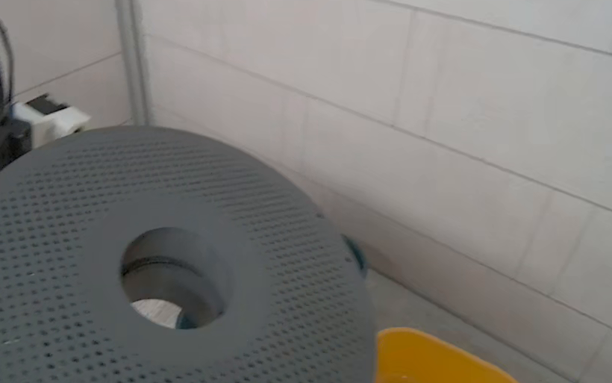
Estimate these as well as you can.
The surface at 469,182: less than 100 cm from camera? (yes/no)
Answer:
Yes
